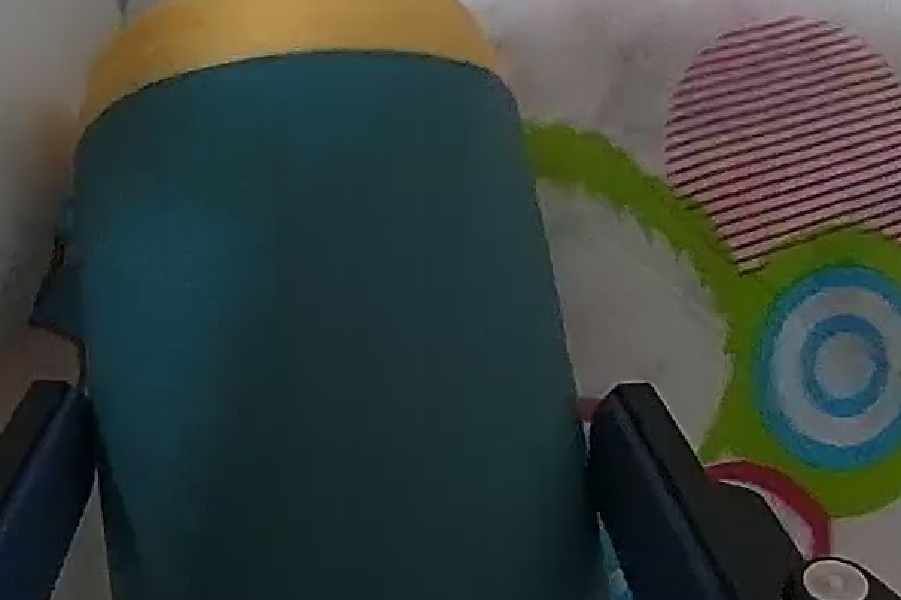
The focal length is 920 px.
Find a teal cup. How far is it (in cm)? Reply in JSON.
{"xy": [343, 489], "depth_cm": 9.2}
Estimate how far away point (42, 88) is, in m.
0.134
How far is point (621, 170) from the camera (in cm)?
16.3
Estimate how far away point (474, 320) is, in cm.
10.3
